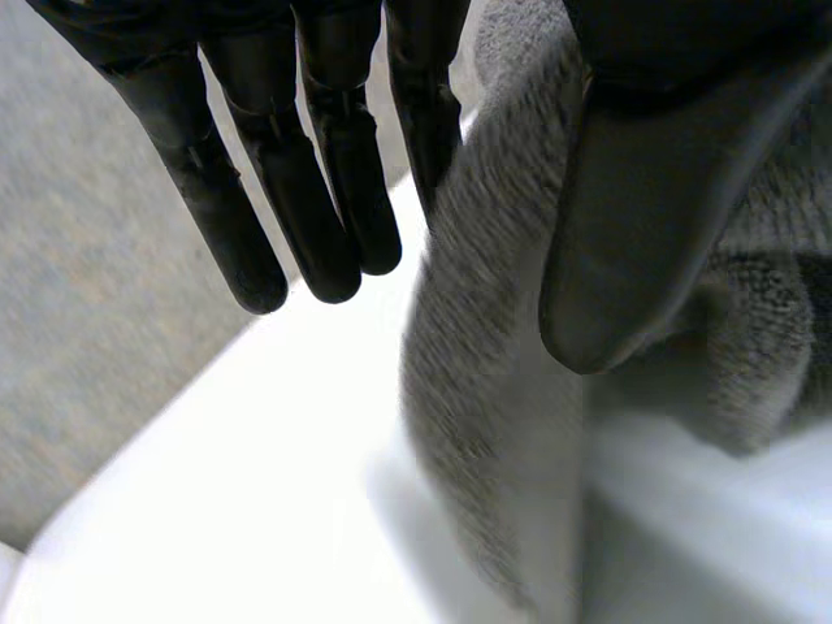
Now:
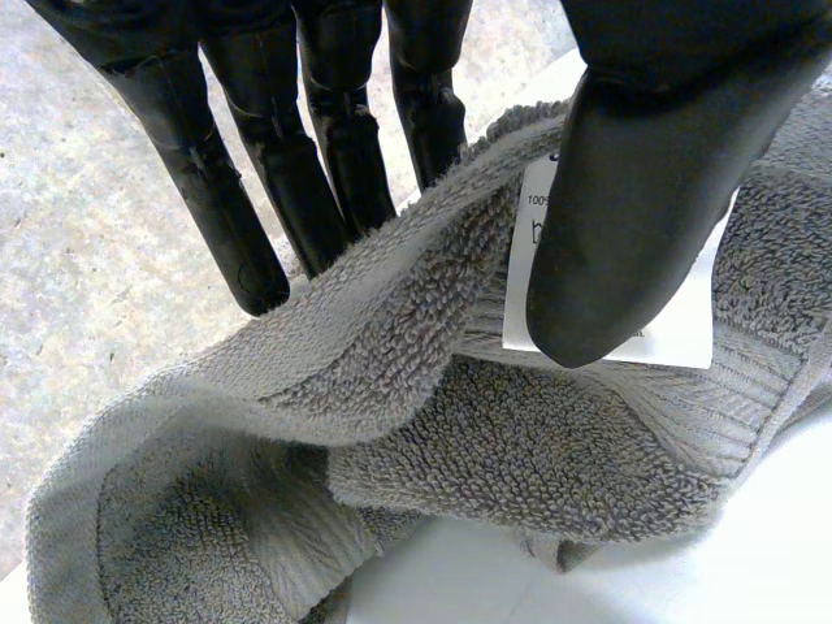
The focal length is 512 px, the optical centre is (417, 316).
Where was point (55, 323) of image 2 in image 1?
[145, 220]
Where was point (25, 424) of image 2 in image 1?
[125, 316]
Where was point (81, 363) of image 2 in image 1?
[171, 260]
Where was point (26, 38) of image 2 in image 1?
out of view
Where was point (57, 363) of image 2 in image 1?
[150, 259]
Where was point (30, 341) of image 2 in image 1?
[124, 237]
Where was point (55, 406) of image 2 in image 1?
[150, 301]
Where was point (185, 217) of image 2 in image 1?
hidden
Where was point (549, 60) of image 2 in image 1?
out of view
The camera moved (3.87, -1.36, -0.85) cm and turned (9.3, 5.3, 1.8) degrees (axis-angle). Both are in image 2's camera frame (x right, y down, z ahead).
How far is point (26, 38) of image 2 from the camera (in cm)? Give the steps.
In image 1: out of view, so can't triangulate
Depth ~ 52.2 cm
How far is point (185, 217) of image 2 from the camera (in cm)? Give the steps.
In image 1: hidden, so can't triangulate
Depth ~ 60.6 cm
